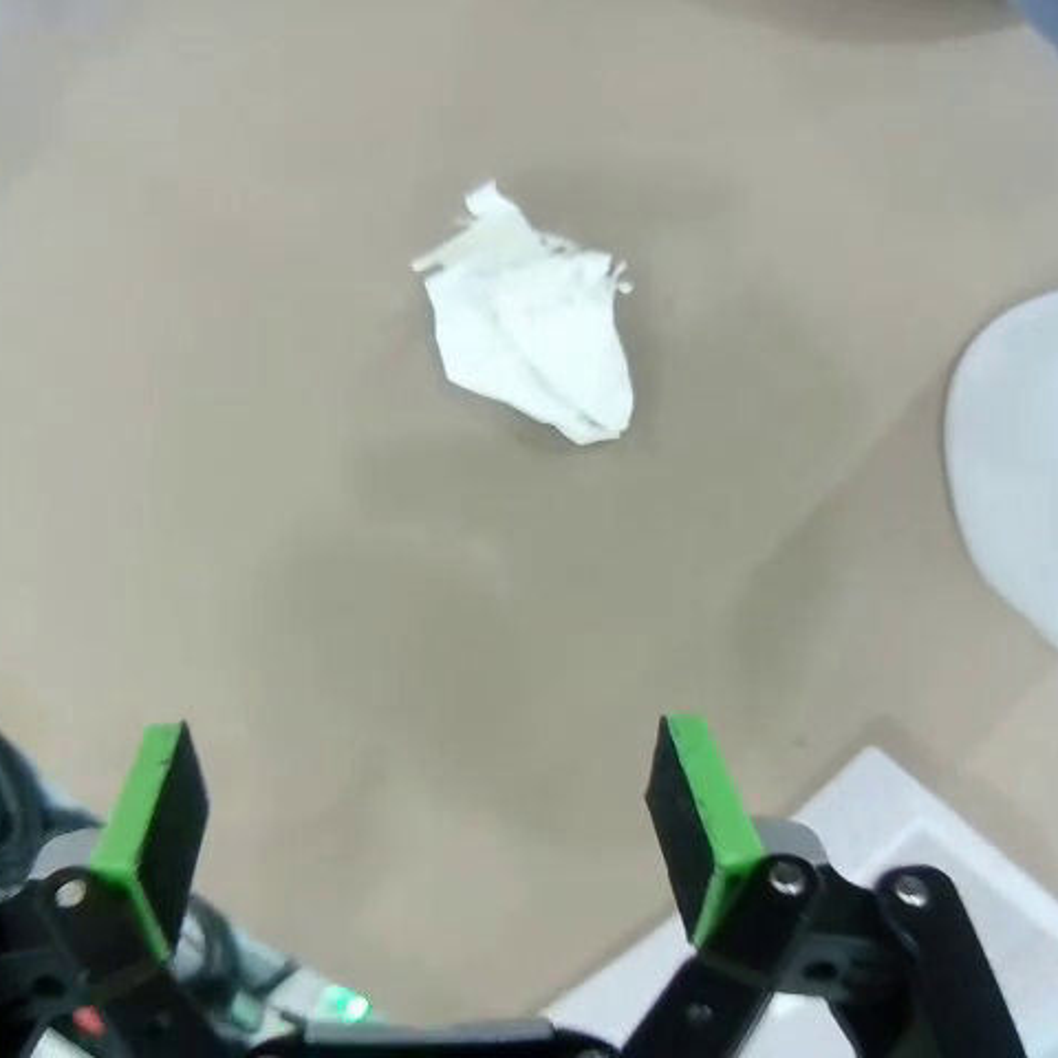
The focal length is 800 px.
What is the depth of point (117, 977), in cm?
7.4
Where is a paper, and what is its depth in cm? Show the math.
Position in the image: (523, 298)
Edges: (426, 254), (629, 379)
Apparent span = √((629 − 426)² + (379 − 254)²) = 238 px
Actual span ≈ 8.9 cm
Depth = focal length × actual span / apparent span = 800 × 8.9 / 238 = 29.9 cm
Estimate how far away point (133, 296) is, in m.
0.305
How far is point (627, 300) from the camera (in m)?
0.286
